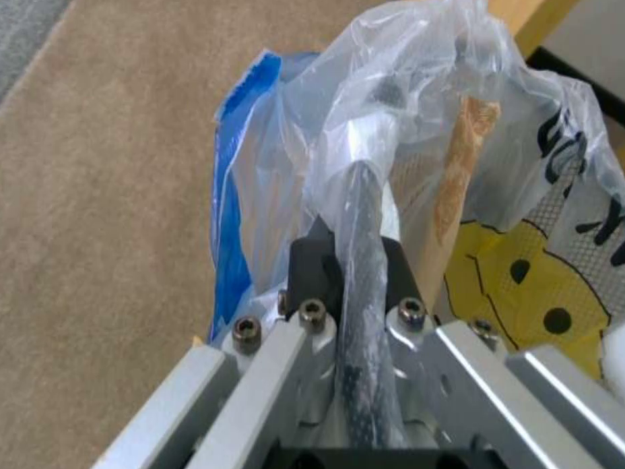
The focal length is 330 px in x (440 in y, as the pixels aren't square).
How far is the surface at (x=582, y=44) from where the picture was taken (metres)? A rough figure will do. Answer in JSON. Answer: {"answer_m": 0.91}
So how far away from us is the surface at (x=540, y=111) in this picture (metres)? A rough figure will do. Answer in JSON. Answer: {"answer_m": 0.17}
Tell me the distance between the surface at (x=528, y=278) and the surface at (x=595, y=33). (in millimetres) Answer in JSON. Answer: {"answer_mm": 1004}
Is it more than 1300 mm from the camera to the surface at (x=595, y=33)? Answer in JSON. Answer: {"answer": false}
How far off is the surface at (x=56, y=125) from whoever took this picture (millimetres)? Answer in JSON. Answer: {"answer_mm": 473}
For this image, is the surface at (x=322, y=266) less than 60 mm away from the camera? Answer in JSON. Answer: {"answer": false}
